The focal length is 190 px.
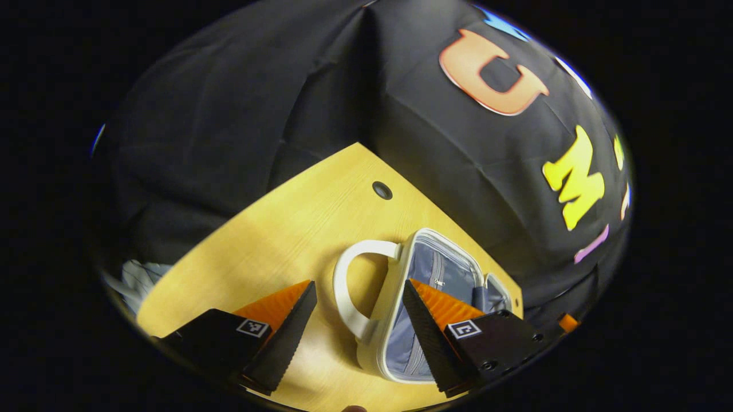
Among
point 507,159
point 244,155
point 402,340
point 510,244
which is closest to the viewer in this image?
point 402,340

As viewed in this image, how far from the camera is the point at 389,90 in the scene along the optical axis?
34.5cm

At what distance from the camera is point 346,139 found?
46.1 cm

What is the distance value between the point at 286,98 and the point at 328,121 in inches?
5.53

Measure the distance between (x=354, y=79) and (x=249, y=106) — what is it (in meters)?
0.265

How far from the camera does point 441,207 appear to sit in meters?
0.491

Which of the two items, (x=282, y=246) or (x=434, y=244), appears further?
(x=434, y=244)

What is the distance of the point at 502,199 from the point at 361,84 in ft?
1.682

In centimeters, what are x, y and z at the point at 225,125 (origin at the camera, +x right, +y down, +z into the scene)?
(-33.9, -22.9, 29.5)

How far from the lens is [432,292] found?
11.4 cm

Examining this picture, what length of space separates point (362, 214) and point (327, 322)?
19.2cm

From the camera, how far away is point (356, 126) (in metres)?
0.430

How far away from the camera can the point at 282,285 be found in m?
0.152

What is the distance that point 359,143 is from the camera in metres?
0.458

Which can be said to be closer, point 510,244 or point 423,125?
point 423,125

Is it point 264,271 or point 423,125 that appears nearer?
point 264,271

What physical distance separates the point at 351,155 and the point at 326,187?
151 millimetres

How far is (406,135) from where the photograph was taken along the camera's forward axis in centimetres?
40.6

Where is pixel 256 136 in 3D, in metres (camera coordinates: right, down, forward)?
(-0.288, -0.215, 0.382)

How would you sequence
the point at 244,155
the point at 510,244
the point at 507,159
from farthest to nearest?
1. the point at 510,244
2. the point at 244,155
3. the point at 507,159

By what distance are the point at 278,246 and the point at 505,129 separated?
0.526m

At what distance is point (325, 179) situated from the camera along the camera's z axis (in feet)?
0.967

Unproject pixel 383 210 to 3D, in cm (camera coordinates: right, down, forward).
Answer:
(3.2, 0.5, 33.2)
